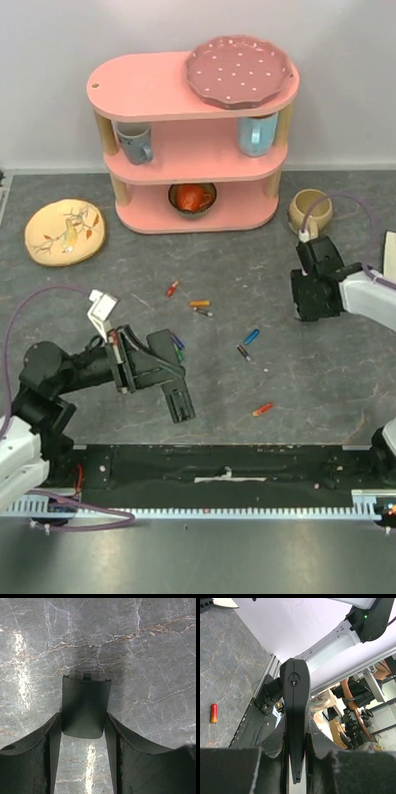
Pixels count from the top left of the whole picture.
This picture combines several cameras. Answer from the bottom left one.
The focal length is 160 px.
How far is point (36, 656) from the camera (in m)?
0.13
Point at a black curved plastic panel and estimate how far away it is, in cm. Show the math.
Position in the image: (85, 704)
Opposite edges: (81, 737), (87, 673)
Apparent size = √((87 − 81)² + (737 − 673)²) = 64 px
Physical size ≈ 5.8 cm
Distance = focal length × physical size ÷ apparent size = 160 × 5.8 ÷ 64 = 14.5 cm
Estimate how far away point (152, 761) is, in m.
0.05
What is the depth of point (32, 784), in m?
0.07
